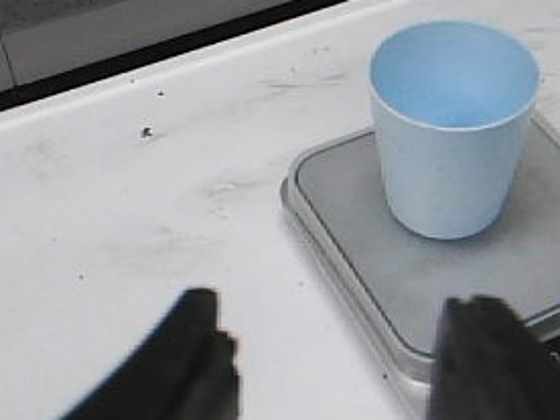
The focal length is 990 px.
**Looking at this photo, what's the depth of the spot at (90, 218) (millimetres)? Number only.**
540

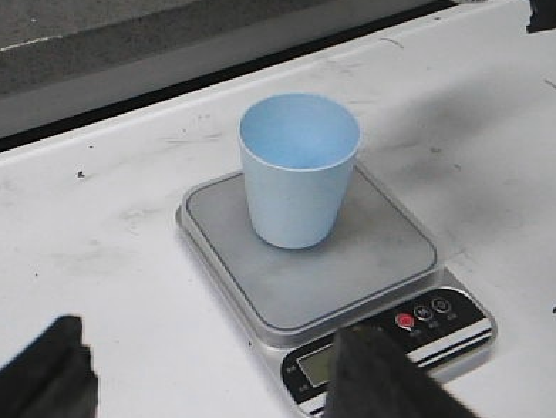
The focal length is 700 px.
**Looking at this photo, what's the depth of the spot at (339, 354) (millimetres)? Number only.**
120

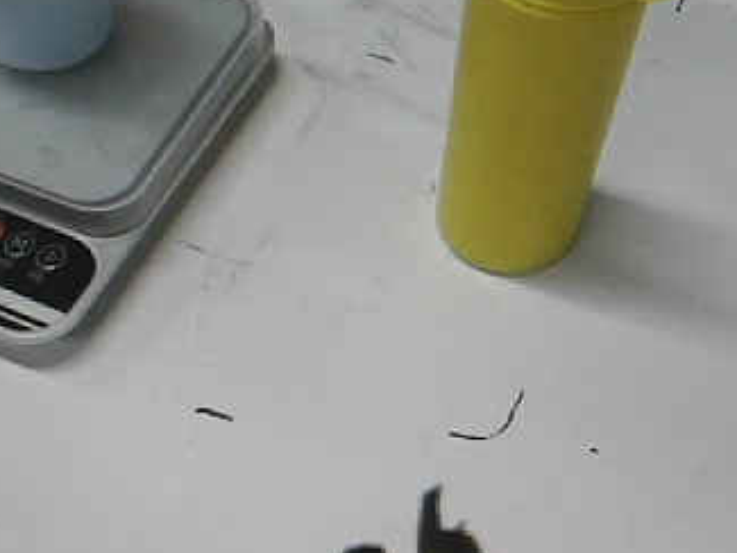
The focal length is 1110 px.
**Looking at this photo, what's the depth of the spot at (82, 35) (millimetres)? Number only.**
471

